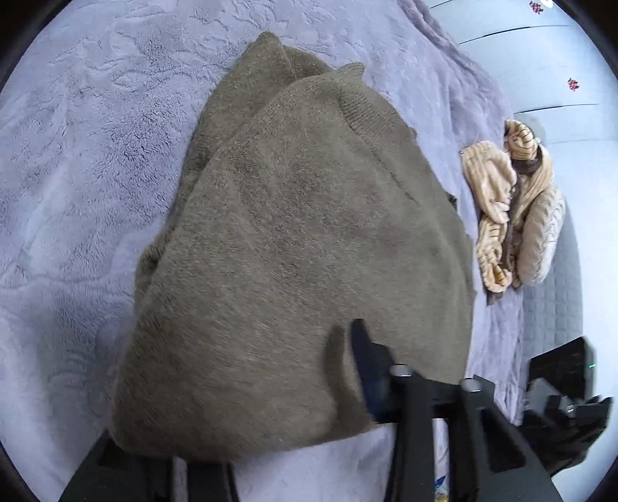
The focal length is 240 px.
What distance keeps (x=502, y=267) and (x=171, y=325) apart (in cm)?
76.5

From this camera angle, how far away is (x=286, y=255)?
111mm

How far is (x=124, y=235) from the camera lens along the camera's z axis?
73 millimetres

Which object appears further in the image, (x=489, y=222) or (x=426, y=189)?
(x=489, y=222)

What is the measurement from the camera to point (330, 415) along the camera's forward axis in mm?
117

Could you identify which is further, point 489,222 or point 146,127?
point 489,222

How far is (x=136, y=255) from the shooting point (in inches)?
3.00

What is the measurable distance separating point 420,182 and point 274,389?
218 mm

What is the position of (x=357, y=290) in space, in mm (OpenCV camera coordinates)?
(28, 17, 141)

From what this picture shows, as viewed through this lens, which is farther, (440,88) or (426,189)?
(440,88)

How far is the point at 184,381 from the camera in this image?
0.07 meters

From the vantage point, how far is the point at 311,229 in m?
0.12

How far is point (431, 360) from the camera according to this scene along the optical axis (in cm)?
20.9

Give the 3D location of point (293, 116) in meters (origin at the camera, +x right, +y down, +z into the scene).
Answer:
(-0.009, -0.077, 0.109)

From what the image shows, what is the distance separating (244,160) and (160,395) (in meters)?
0.10

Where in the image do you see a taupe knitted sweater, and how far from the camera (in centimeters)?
[301,216], 11.7 centimeters

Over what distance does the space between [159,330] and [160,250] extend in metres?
0.03

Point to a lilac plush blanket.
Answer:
(77, 174)

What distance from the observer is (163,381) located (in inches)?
2.68
